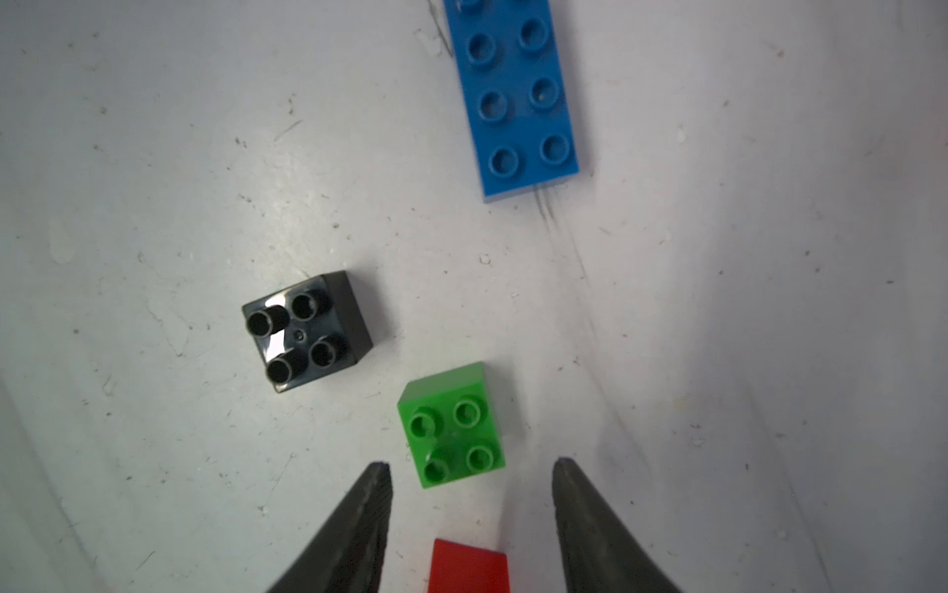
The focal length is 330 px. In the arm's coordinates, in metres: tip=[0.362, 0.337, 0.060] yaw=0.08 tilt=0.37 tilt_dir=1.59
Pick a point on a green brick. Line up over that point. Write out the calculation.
Green brick: at (446, 414)
Spot straight below the gripper: (468, 440)
Offset right in the picture: about -0.008 m
Offset up in the picture: about 0.009 m
Picture right, in the arm's axes = (cos(yaw), sin(yaw)) = (cos(0.08), sin(0.08)) = (0.997, 0.080)
Picture up, in the arm's axes = (-sin(yaw), cos(yaw)) = (-0.080, 0.997)
Move = offset right * picture right + offset up * picture up = -0.008 * (0.997, 0.080) + 0.009 * (-0.080, 0.997) = (-0.009, 0.008) m
Goal = tip + move = (0.362, 0.337) + (-0.009, 0.008) = (0.353, 0.345) m
Length of the move = sqrt((-0.009)^2 + 0.008^2) = 0.012 m
Lined up before moving (within 0.02 m)? 0.012 < 0.02, so yes
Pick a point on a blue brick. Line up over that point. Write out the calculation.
Blue brick: at (501, 31)
Spot straight below the gripper: (468, 440)
Offset right in the picture: about 0.009 m
Offset up in the picture: about 0.125 m
Picture right, in the arm's axes = (cos(yaw), sin(yaw)) = (cos(0.08), sin(0.08)) = (0.997, 0.080)
Picture up, in the arm's axes = (-sin(yaw), cos(yaw)) = (-0.080, 0.997)
Move = offset right * picture right + offset up * picture up = 0.009 * (0.997, 0.080) + 0.125 * (-0.080, 0.997) = (-0.001, 0.125) m
Goal = tip + move = (0.362, 0.337) + (-0.001, 0.125) = (0.361, 0.462) m
Length of the move = sqrt((-0.001)^2 + 0.125^2) = 0.125 m
Lined up before moving (within 0.02 m)? 0.125 >= 0.02, so no
